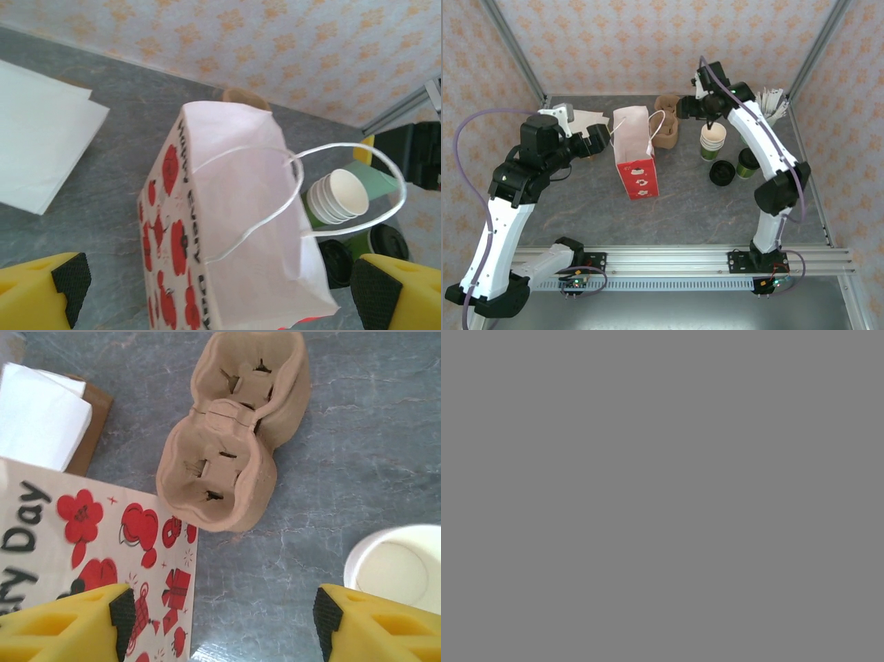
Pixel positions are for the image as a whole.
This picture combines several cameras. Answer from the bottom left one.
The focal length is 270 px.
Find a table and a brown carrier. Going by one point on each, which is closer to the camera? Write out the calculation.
Table: at (317, 469), depth ≈ 34.2 cm
Brown carrier: at (231, 435), depth ≈ 25.4 cm
Depths: 25.4 < 34.2
Answer: brown carrier
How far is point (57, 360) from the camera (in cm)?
53.3
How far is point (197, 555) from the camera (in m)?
0.38
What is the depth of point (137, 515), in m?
0.26
